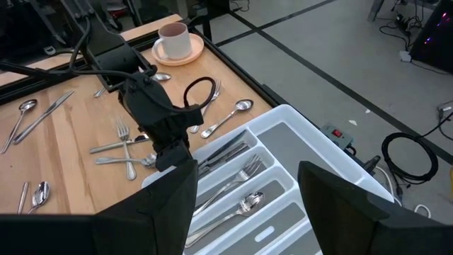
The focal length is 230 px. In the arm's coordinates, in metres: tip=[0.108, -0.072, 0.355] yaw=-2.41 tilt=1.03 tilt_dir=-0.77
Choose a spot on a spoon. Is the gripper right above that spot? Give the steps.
Spoon: at (241, 207)
Where the gripper would land: below the picture
Error right in the picture: about -0.020 m
Error up in the picture: about 0.103 m
Picture right, in the arm's axes = (cos(yaw), sin(yaw)) = (cos(-2.41), sin(-2.41)) = (-0.744, -0.668)
Picture up, in the arm's axes = (-sin(yaw), cos(yaw)) = (0.668, -0.744)
Move = error right * picture right + error up * picture up = -0.020 * (-0.744, -0.668) + 0.103 * (0.668, -0.744) = (0.084, -0.063) m
New position = tip + move = (0.108, -0.072) + (0.084, -0.063) = (0.192, -0.135) m
Length of the move = sqrt(0.084^2 + (-0.063)^2) = 0.105 m
Lined up (within 0.02 m)? 0.105 >= 0.02, so no
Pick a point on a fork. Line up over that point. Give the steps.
Fork: at (237, 176)
Where the gripper would land: below the picture
Error right in the picture: about -0.026 m
Error up in the picture: about 0.176 m
Picture right, in the arm's axes = (cos(yaw), sin(yaw)) = (cos(-2.41), sin(-2.41)) = (-0.744, -0.668)
Picture up, in the arm's axes = (-sin(yaw), cos(yaw)) = (0.668, -0.744)
Move = error right * picture right + error up * picture up = -0.026 * (-0.744, -0.668) + 0.176 * (0.668, -0.744) = (0.137, -0.114) m
New position = tip + move = (0.108, -0.072) + (0.137, -0.114) = (0.245, -0.186) m
Length of the move = sqrt(0.137^2 + (-0.114)^2) = 0.178 m
Lined up to begin with (within 0.02 m)? 0.178 >= 0.02, so no
